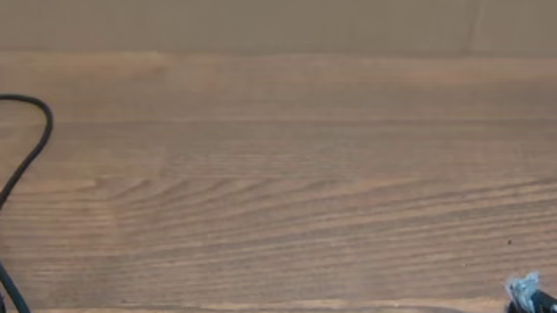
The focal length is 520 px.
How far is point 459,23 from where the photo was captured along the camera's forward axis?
0.62 m

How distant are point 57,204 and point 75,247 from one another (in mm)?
50

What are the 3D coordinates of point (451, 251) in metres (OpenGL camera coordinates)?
(0.115, -0.063, -0.352)

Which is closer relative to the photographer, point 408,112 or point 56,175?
point 56,175

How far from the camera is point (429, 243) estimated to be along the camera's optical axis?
1.169ft

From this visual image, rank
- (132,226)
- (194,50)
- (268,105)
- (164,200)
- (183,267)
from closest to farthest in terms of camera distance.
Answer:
1. (183,267)
2. (132,226)
3. (164,200)
4. (268,105)
5. (194,50)

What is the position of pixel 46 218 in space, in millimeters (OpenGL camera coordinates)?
(-161, -43, -355)

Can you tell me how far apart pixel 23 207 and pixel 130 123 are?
0.431 ft

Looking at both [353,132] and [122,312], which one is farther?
[353,132]

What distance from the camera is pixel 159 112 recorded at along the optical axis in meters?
0.48

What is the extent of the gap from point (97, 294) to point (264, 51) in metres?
0.38

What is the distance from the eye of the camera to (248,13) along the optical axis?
588mm

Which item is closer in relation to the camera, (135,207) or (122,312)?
(122,312)

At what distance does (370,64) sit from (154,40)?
25.5 centimetres

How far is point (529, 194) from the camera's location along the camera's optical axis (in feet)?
1.34

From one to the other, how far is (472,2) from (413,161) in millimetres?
274

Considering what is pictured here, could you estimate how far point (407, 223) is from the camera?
372 mm

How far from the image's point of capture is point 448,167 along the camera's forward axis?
434mm

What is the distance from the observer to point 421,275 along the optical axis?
0.33m

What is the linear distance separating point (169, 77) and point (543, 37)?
0.46 m

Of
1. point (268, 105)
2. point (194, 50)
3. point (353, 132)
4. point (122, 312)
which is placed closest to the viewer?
point (122, 312)

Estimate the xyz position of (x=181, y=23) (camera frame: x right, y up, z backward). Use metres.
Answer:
(-0.113, 0.155, -0.587)

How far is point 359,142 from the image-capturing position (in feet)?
1.51
